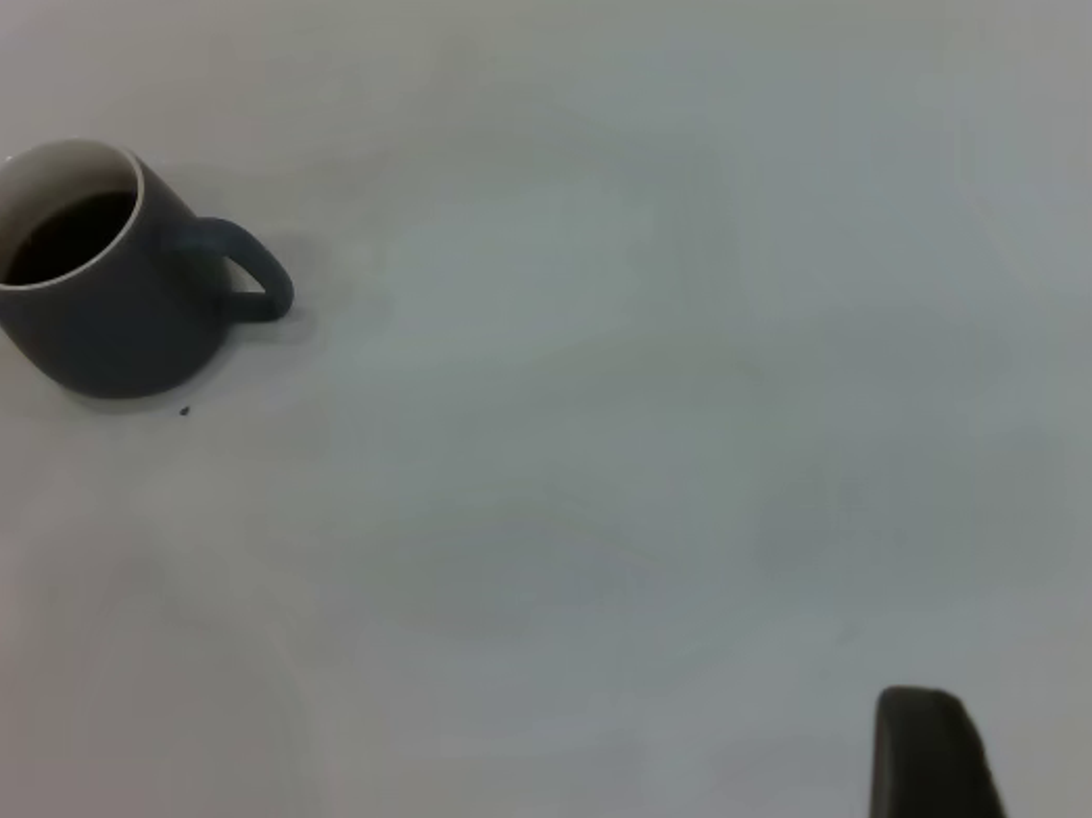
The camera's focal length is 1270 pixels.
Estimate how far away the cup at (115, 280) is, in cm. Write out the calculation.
Real size ≈ 9.6 cm
Edges: (50, 378), (175, 193)
Size in the image = √((175 - 50)² + (378 - 193)²) = 223 px
Depth = focal length · real size / size in the image = 1270 · 9.6 / 223 = 54.7 cm
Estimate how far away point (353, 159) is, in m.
0.632
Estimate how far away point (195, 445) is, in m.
0.558
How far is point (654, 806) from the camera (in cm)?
46.4
